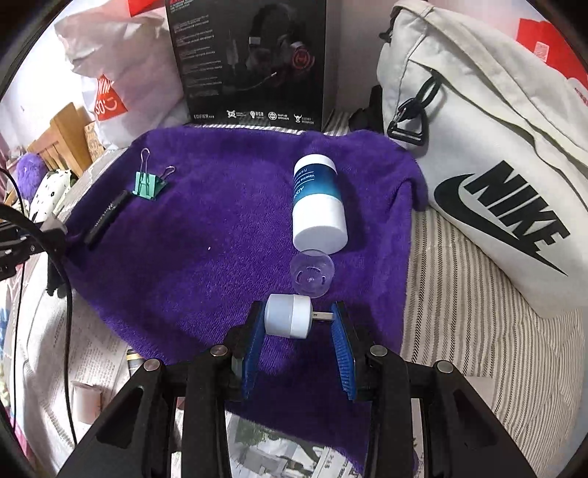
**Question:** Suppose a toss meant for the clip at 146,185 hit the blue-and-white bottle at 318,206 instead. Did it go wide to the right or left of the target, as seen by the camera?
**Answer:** right

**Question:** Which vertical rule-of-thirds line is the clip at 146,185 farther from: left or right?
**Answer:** right

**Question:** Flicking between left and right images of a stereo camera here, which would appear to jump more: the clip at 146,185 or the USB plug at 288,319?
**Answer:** the USB plug

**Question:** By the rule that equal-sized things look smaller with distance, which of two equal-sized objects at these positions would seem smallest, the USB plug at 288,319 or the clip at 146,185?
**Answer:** the clip

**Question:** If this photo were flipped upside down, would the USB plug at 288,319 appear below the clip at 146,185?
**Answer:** no

